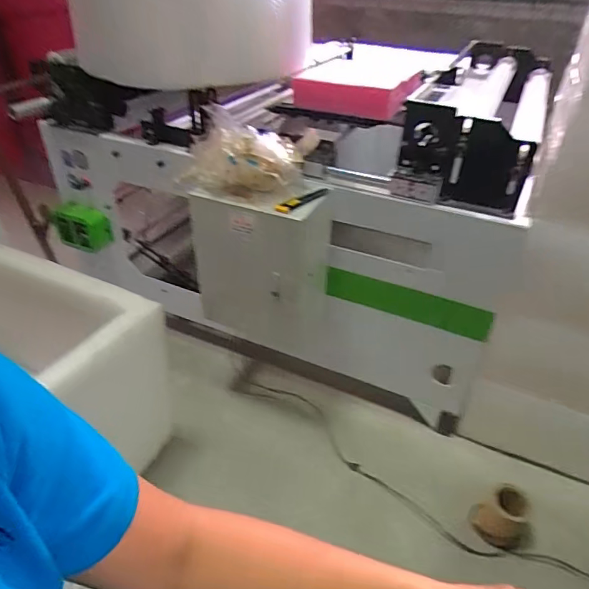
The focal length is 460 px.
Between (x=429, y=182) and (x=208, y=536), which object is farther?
(x=429, y=182)

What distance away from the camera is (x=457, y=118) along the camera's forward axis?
1006mm

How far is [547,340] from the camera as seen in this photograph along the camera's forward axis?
112.5cm

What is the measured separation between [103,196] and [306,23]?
844 mm

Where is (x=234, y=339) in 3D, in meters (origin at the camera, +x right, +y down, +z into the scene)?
(-0.224, 0.169, 1.714)

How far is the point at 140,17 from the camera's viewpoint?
1287 mm

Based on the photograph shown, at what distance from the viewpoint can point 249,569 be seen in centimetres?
34.7

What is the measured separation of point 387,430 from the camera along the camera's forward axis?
56.51 inches

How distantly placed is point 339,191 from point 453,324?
18.47 inches

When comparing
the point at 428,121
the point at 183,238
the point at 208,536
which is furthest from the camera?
the point at 183,238

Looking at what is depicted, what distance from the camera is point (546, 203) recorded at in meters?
1.00

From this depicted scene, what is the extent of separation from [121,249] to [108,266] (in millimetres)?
88

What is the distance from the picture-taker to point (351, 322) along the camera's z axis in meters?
1.37

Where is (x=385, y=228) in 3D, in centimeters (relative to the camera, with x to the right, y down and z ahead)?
(23.4, -16.8, 117.7)

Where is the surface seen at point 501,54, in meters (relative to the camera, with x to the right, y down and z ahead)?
(0.808, -0.934, 1.791)

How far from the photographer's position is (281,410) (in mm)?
1476

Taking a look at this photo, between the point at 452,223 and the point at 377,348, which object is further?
the point at 377,348

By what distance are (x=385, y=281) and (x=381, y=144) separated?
0.36m

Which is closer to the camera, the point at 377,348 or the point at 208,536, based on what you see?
the point at 208,536

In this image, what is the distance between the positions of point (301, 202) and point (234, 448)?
757 millimetres

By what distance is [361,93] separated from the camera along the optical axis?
1281mm

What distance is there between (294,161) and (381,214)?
254 millimetres

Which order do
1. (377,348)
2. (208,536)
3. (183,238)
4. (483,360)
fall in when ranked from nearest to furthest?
(208,536) → (483,360) → (377,348) → (183,238)
